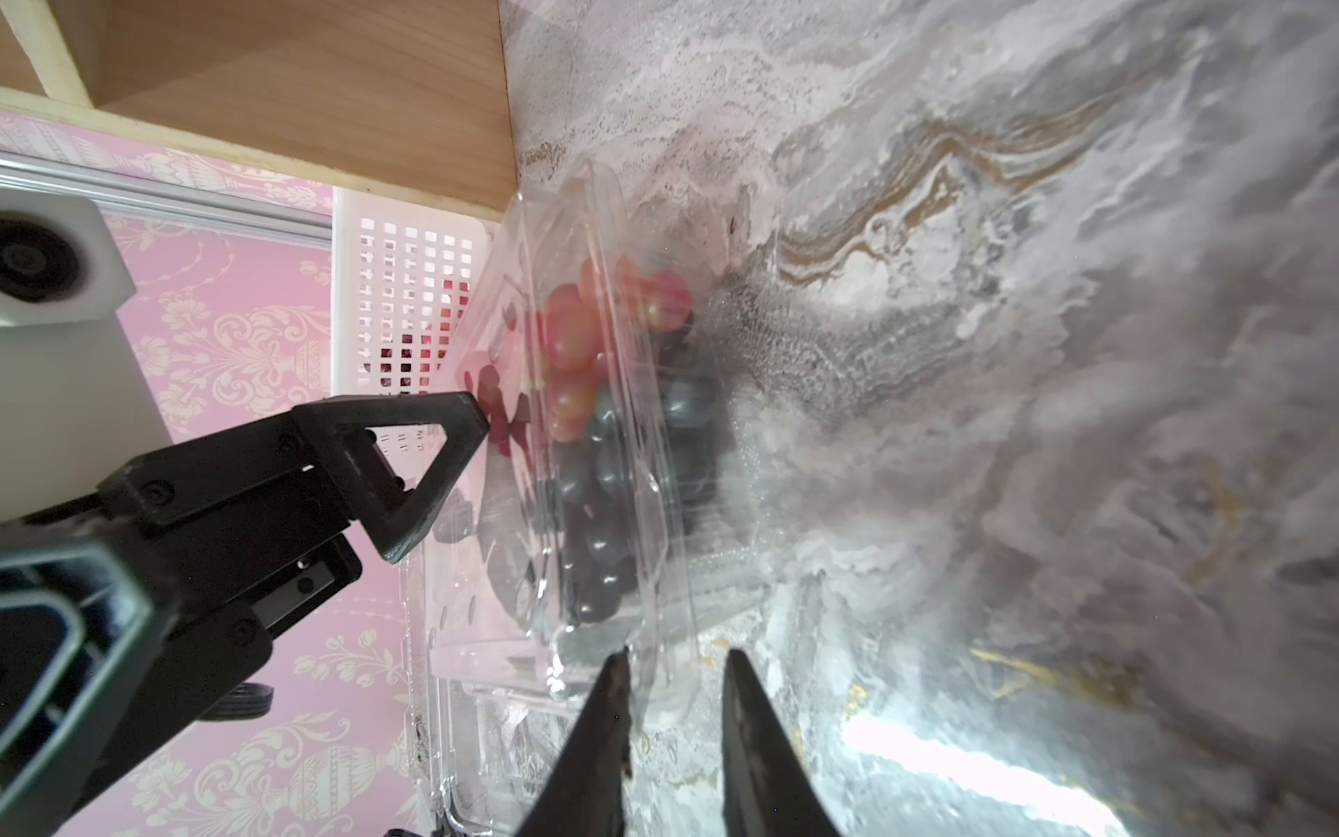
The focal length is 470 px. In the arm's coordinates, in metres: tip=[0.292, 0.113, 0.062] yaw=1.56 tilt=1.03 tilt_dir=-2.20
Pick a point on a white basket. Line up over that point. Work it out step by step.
White basket: at (411, 254)
Spot straight below the gripper: (836, 619)
Error right in the image: about -0.306 m
Error up in the image: about 0.171 m
Image right, in the arm's axes = (cos(yaw), sin(yaw)) = (cos(1.56), sin(1.56)) = (0.011, 1.000)
Image up, in the arm's axes = (-sin(yaw), cos(yaw)) = (-1.000, 0.011)
Move = error right * image right + error up * image up = -0.306 * (0.011, 1.000) + 0.171 * (-1.000, 0.011) = (-0.174, -0.304) m
Goal = tip + move = (0.292, 0.113) + (-0.174, -0.304) = (0.118, -0.191) m
Length of the move = sqrt((-0.174)^2 + (-0.304)^2) = 0.350 m
Already lined up (within 0.02 m)? 0.350 >= 0.02, so no
